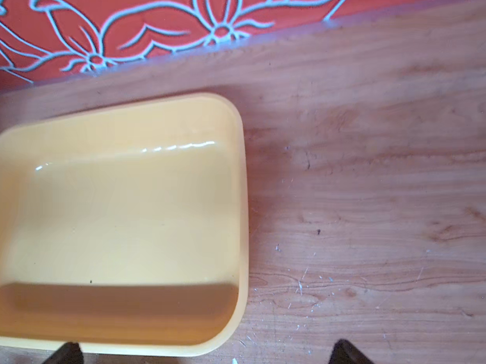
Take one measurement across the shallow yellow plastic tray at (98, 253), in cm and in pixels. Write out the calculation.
Real size: about 25.5 cm
Edges: (88, 351), (98, 110)
Apparent size = sqrt((98 - 88)^2 + (351 - 110)^2) = 241 px
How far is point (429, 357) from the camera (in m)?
0.23
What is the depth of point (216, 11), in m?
0.40
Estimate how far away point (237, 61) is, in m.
0.40
